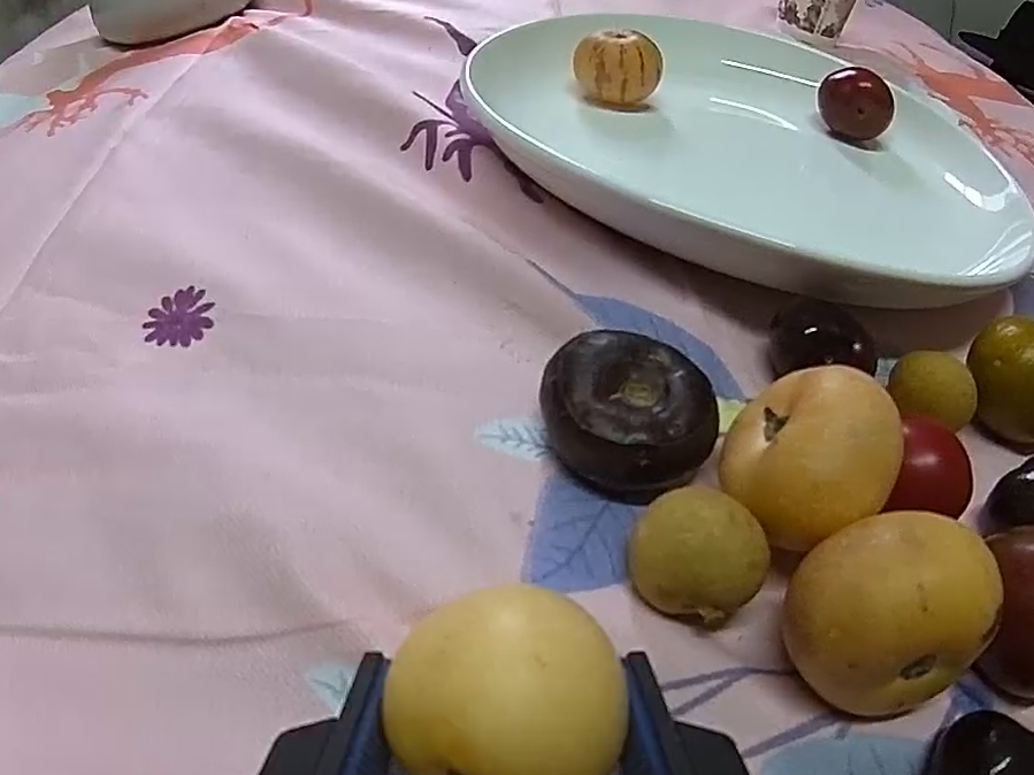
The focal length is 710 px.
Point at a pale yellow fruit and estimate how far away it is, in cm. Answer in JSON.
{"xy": [504, 706], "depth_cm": 9.4}
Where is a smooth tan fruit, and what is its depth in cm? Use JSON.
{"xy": [811, 452], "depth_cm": 13.0}
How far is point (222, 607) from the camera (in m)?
0.14
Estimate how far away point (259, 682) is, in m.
0.13
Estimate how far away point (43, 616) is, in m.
0.14
